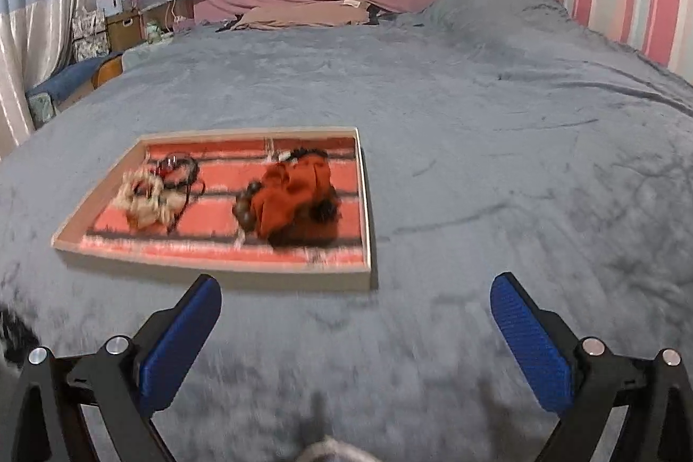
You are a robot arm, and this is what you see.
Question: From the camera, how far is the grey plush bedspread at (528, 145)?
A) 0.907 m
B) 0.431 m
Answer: B

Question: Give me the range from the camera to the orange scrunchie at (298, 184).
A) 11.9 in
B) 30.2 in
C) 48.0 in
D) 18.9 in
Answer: A

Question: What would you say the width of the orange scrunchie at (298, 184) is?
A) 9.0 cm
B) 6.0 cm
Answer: A

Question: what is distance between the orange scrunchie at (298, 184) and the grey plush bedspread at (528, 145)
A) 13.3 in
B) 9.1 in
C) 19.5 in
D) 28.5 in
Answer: A

